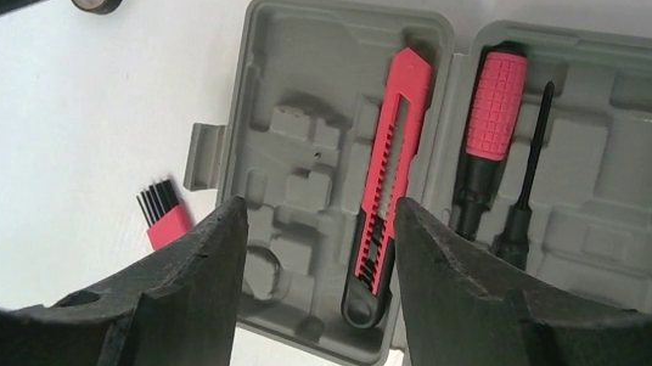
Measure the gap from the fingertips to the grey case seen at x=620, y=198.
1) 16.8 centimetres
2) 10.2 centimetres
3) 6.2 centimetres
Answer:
1
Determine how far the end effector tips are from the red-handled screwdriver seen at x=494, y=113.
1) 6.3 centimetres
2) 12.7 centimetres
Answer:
2
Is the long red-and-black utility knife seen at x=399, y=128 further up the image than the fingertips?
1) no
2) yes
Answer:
2
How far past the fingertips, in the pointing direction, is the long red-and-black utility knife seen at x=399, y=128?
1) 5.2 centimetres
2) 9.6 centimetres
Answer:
2
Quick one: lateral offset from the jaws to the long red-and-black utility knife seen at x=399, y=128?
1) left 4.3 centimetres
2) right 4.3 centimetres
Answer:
2
